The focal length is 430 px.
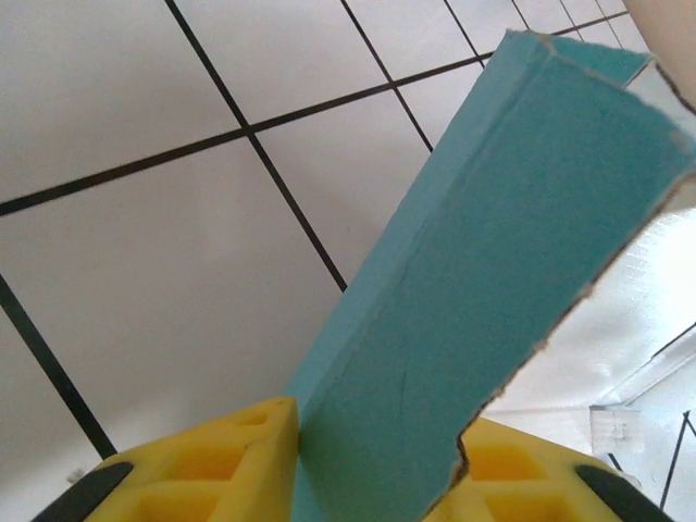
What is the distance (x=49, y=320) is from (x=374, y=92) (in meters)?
0.180

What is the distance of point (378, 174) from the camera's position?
0.694 ft

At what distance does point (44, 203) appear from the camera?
13.0 cm

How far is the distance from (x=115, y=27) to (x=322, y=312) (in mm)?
132

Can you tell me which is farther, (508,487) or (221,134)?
(221,134)

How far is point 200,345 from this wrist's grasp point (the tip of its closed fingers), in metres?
0.070

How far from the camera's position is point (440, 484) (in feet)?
0.207

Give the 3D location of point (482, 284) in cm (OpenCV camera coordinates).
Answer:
(1.9, 0.3, 5.9)

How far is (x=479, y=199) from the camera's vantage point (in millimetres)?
61

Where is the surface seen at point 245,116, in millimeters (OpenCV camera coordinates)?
(-42, -61, 178)

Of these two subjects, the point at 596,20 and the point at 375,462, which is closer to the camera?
the point at 375,462

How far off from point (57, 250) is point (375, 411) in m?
0.111

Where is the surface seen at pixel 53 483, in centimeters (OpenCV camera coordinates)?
(-7.7, 5.8, 11.3)

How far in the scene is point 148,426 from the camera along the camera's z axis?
128 mm

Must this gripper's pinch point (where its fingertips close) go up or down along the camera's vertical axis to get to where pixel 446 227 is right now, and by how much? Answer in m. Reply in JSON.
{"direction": "up", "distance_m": 0.040}

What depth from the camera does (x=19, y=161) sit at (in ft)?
0.423

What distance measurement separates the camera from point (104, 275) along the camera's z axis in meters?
0.133

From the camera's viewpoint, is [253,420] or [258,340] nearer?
[253,420]

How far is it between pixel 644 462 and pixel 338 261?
0.789ft

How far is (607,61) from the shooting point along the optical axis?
0.202 ft

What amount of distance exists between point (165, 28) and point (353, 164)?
9.5 centimetres

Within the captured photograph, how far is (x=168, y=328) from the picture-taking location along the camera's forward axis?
0.139m

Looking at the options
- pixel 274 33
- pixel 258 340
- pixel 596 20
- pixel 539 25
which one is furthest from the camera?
pixel 596 20

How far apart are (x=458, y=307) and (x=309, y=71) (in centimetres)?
17.8

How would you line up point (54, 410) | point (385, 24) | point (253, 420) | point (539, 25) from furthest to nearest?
point (539, 25) → point (385, 24) → point (54, 410) → point (253, 420)

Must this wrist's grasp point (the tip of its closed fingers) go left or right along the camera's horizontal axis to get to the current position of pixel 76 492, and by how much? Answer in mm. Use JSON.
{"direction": "left", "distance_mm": 38}

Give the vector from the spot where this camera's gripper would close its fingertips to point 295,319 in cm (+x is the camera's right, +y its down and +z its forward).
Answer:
(-2.1, -1.3, 7.1)
